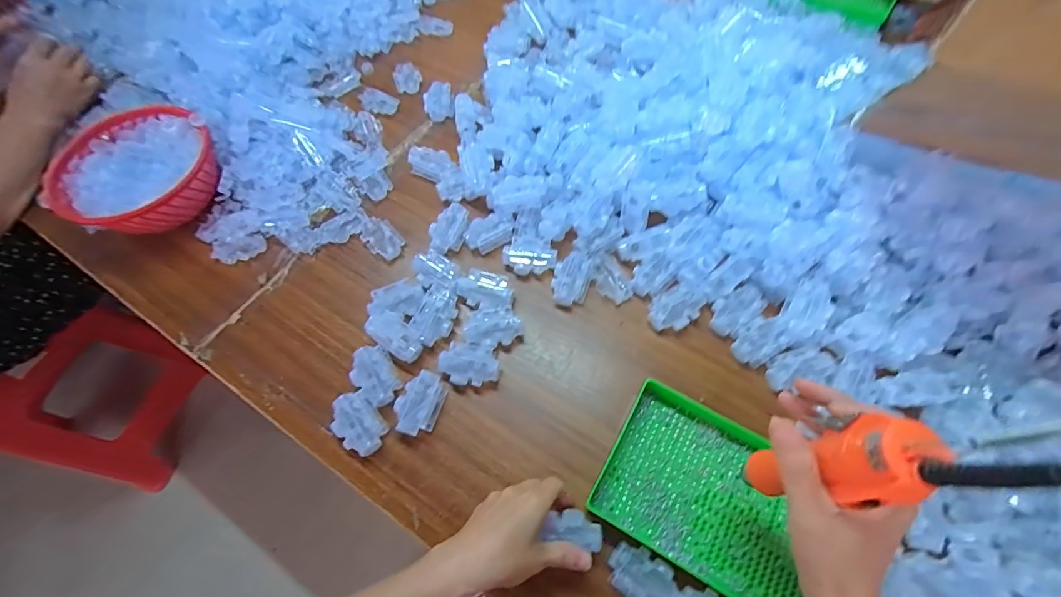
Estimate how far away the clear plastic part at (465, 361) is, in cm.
51.9
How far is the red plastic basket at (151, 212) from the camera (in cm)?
63.0
